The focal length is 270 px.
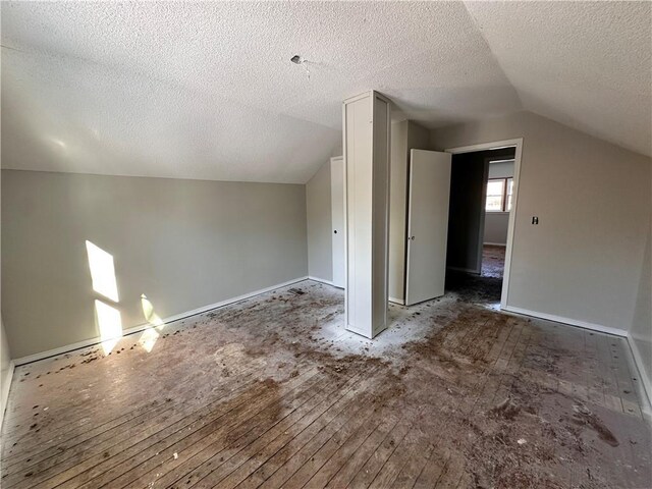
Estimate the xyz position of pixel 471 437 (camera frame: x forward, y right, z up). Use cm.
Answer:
(163, 88, -117)

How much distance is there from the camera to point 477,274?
16.2ft

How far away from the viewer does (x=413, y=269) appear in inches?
138

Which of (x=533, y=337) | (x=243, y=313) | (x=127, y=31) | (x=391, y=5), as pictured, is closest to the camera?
(x=391, y=5)

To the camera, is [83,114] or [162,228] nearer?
[83,114]

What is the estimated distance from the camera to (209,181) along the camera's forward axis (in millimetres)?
3438

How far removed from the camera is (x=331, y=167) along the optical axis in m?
4.14

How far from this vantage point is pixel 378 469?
1447 mm

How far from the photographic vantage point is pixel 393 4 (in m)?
1.29

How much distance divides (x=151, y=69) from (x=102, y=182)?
1390 millimetres

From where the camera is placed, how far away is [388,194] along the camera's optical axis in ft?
9.11

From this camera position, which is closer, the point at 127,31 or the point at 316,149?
the point at 127,31

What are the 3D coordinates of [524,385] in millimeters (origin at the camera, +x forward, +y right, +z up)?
(2066, 1522, -1084)

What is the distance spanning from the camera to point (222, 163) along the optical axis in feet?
10.7

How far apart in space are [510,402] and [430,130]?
328 cm

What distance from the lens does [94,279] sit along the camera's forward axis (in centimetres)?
269

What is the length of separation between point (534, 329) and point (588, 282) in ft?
2.40

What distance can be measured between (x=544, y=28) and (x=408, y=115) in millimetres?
2016

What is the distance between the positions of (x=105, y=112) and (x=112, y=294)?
1768mm

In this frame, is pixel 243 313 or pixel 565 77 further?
pixel 243 313

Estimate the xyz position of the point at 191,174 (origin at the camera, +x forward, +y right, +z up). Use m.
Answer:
(3.21, -1.61, 0.83)

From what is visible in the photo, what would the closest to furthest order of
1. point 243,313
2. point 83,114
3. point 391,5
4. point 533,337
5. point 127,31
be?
point 391,5 < point 127,31 < point 83,114 < point 533,337 < point 243,313

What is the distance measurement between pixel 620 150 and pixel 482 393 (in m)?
2.67
